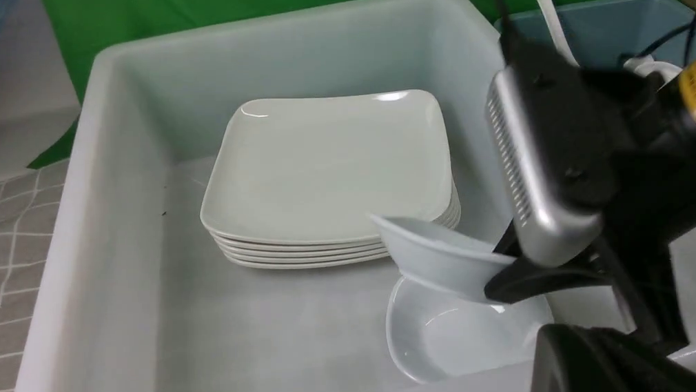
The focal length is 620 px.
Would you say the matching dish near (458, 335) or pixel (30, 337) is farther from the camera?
the matching dish near (458, 335)
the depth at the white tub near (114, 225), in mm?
approximately 530 mm
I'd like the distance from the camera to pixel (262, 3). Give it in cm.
approximately 71.4 cm
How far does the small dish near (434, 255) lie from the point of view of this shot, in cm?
approximately 35.8 cm
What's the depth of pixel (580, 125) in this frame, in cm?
approximately 24.3 cm
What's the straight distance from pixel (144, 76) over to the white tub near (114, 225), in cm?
approximately 23.4 cm
